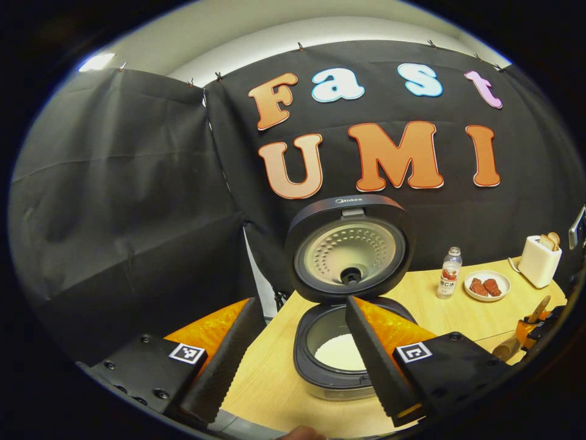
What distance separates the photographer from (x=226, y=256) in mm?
956

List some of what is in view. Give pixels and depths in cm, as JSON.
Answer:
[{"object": "cooker", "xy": [343, 354], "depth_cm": 31.9}]

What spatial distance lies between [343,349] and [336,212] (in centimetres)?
34.8

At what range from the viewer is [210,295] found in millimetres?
796

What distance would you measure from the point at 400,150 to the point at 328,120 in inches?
13.19

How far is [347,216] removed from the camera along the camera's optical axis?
27.6 cm

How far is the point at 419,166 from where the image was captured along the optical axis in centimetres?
60.5

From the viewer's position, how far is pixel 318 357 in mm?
319

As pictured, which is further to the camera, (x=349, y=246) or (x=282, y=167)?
(x=282, y=167)

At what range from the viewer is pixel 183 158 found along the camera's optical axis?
78.1 centimetres

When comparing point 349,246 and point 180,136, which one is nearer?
point 349,246

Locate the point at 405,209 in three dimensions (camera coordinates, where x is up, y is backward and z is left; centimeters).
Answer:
(4.9, -68.5, -44.8)

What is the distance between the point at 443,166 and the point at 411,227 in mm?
552

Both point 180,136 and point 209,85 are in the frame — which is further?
point 209,85

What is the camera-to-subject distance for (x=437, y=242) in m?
0.638

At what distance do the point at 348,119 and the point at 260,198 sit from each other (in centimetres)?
65.2

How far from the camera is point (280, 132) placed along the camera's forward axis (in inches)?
33.88

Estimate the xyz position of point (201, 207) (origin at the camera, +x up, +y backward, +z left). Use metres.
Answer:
(0.067, -0.842, 0.431)
